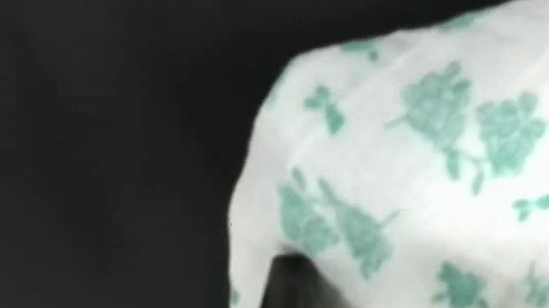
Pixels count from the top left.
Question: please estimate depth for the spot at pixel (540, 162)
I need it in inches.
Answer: 5.5

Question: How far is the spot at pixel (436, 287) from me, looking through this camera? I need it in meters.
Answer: 0.145

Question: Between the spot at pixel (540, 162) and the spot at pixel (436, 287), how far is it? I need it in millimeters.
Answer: 32

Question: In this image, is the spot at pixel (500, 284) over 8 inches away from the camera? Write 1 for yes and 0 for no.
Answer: 0

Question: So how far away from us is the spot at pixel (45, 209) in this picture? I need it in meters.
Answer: 0.185

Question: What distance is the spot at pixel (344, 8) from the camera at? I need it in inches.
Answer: 6.2

